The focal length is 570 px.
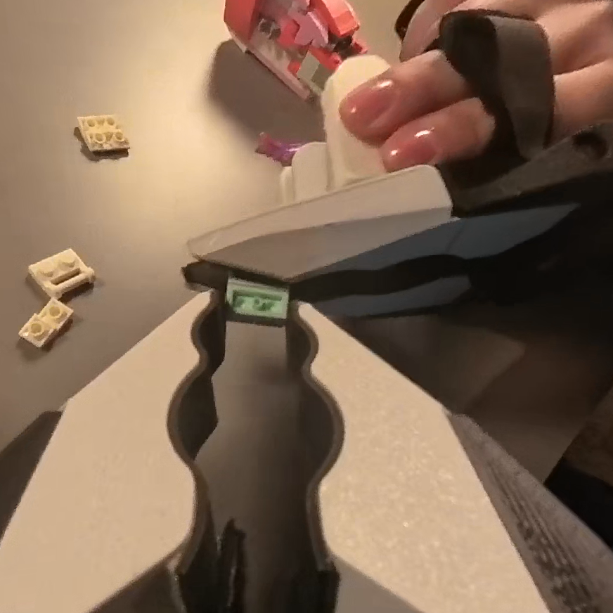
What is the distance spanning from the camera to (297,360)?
0.128m

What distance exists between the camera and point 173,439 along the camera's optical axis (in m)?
0.086

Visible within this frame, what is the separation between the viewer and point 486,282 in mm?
204

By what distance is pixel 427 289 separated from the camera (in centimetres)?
19.0

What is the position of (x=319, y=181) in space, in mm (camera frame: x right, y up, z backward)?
(3, 38, -189)

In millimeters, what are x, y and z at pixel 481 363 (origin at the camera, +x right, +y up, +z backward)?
(72, -26, -241)

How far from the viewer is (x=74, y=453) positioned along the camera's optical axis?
82 millimetres

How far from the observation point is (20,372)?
16.1 centimetres

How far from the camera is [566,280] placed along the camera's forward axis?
0.216 meters

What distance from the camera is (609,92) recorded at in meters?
0.188

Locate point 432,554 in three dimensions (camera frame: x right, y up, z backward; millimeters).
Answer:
(16, -32, -70)

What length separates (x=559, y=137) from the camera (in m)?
0.184
